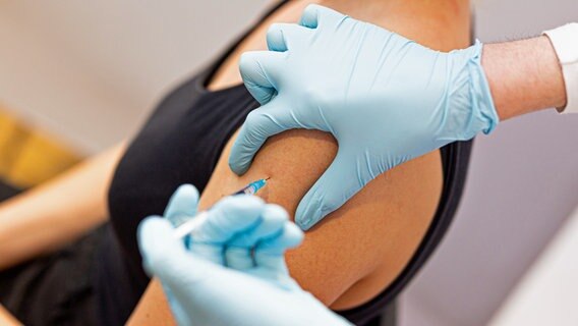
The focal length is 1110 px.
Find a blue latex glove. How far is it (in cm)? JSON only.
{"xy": [359, 99], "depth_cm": 84.3}
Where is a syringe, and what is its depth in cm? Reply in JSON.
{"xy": [205, 214], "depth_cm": 75.7}
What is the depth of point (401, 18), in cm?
91.7
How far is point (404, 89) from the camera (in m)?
0.85
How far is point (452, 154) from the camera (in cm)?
94.7
